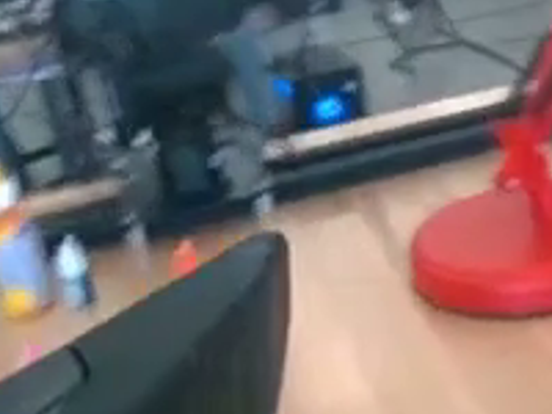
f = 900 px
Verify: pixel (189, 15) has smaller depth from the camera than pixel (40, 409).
No.

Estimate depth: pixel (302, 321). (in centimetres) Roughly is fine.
I'd estimate 58 centimeters.

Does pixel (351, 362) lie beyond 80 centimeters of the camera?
No.

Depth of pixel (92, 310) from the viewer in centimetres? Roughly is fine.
Somewhere near 66 centimeters.

